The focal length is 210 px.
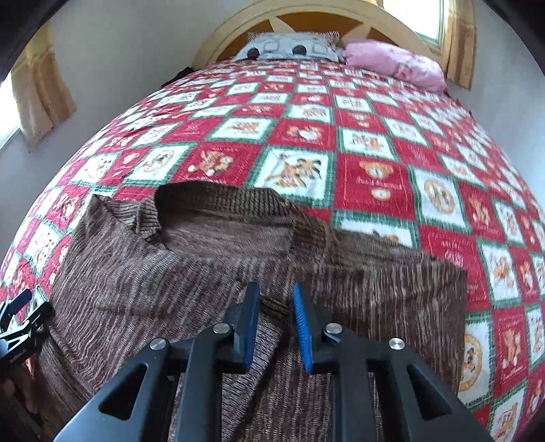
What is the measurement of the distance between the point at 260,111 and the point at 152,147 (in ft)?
0.657

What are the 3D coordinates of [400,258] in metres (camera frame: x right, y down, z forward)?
(0.098, 0.019, 0.141)

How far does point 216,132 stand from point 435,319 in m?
0.342

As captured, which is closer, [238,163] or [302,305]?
[302,305]

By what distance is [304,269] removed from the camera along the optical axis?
14.0 centimetres

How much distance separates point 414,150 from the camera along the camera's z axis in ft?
0.844

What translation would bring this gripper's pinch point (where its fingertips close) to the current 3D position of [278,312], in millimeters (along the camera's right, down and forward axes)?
(1, 12, -6)

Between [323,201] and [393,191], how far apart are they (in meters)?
0.085

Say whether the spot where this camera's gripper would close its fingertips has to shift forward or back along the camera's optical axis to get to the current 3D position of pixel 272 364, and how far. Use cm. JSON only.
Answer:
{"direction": "back", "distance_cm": 2.3}

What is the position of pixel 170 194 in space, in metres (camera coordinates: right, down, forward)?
(-0.095, -0.037, 0.174)

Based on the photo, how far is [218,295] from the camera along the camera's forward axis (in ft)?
0.426

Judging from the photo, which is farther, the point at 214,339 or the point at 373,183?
the point at 373,183

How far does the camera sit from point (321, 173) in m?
0.218

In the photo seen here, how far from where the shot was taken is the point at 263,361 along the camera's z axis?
4.19 inches

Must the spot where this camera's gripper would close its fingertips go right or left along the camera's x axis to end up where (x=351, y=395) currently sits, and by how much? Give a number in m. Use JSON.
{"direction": "right", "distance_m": 0.021}

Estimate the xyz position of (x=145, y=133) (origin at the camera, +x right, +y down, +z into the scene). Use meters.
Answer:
(-0.266, -0.210, 0.336)

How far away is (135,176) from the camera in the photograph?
0.774ft

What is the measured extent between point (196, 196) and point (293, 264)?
0.108 m

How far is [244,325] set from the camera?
79 mm

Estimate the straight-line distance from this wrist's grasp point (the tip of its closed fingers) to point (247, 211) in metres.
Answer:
0.076

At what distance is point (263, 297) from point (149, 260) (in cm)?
9.5

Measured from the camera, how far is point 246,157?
9.37 inches

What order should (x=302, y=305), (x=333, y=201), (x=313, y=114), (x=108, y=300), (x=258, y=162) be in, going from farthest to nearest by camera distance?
(x=313, y=114)
(x=258, y=162)
(x=333, y=201)
(x=108, y=300)
(x=302, y=305)

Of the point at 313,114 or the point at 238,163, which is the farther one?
the point at 313,114

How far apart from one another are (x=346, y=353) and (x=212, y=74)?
3.282 feet

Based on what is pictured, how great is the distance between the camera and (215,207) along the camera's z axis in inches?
7.11

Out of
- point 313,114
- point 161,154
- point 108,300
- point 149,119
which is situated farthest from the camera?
point 149,119
